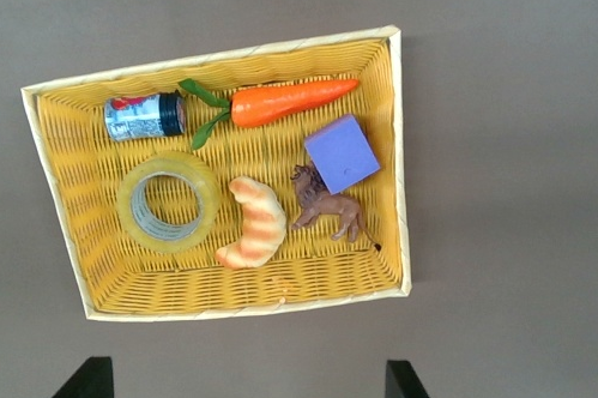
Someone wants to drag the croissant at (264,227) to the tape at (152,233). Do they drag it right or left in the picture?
Left.

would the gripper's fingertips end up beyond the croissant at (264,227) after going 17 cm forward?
Nope.

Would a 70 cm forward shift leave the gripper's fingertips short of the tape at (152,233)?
Nope.

